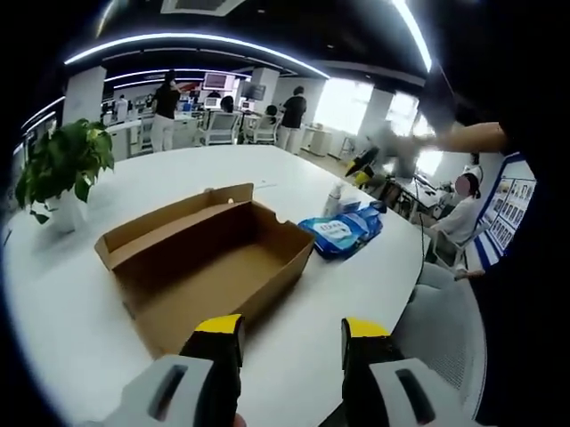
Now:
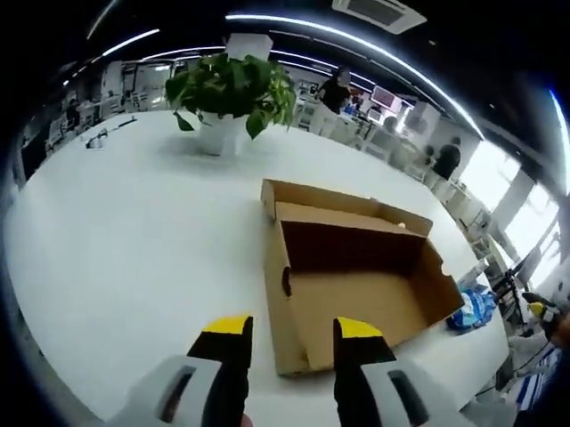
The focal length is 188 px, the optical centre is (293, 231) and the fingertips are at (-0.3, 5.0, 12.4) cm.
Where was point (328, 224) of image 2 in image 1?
[149, 245]
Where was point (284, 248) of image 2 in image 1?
[119, 289]
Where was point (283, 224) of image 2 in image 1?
[115, 271]
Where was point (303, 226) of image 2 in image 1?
[134, 259]
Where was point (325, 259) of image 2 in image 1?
[171, 270]
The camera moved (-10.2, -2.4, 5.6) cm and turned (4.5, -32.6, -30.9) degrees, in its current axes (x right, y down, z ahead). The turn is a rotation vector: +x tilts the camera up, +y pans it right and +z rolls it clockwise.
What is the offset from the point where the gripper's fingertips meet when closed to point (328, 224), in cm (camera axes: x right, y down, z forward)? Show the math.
Match in image 1: (149, 245)
Lens distortion: too large to triangulate
Estimated depth ≈ 23.0 cm
Right of the camera = (x − centre x) × depth / focal length = (328 − 293) × 23.0 / 188 = 4.3 cm
Down from the camera = (y − centre y) × depth / focal length = (224 − 231) × 23.0 / 188 = -0.9 cm
Offset = (right, down, depth) − fingertips = (4.3, -0.9, 23.0) − (-0.3, 5.0, 12.4) = (4.6, -5.9, 10.6) cm
Would closing now pinch that exact spot? no
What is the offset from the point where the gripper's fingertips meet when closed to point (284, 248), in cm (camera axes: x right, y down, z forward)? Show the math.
Match in image 1: (119, 289)
Lens distortion: too large to triangulate
Estimated depth ≈ 17.5 cm
Right of the camera = (x − centre x) × depth / focal length = (284 − 293) × 17.5 / 188 = -0.8 cm
Down from the camera = (y − centre y) × depth / focal length = (248 − 231) × 17.5 / 188 = 1.6 cm
Offset = (right, down, depth) − fingertips = (-0.8, 1.6, 17.5) − (-0.3, 5.0, 12.4) = (-0.5, -3.4, 5.1) cm
Would closing now pinch that exact spot? no
